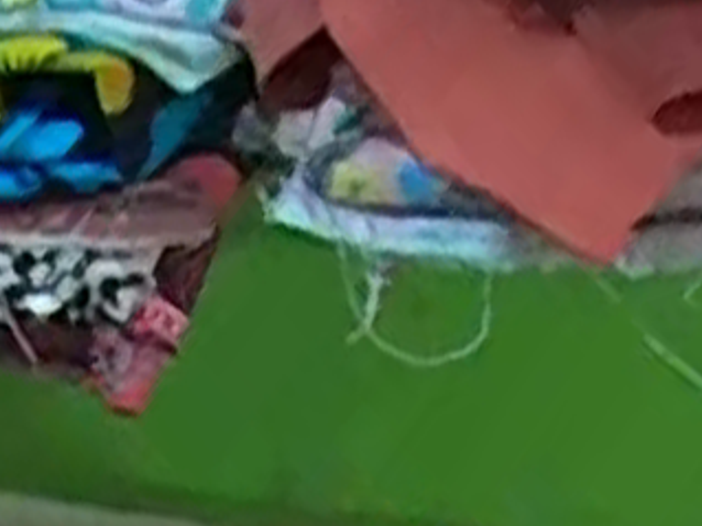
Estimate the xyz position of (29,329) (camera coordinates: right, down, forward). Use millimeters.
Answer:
(-93, 19, 495)

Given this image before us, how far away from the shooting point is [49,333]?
494 millimetres

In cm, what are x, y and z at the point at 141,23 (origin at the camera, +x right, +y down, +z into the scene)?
(-5.2, -6.0, 43.1)

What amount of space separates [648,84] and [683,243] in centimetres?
7.2

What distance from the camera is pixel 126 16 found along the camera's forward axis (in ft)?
1.44

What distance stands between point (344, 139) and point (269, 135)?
23 mm

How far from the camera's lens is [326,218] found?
0.43 meters

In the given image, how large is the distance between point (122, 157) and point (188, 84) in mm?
24

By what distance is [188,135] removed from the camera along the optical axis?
445 millimetres

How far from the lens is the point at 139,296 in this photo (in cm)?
47.0

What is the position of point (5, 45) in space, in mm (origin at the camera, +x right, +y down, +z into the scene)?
(-87, -55, 430)

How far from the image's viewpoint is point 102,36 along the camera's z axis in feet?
1.42

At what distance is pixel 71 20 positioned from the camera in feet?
1.45

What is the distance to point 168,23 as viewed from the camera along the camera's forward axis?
432mm

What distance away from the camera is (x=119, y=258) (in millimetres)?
469
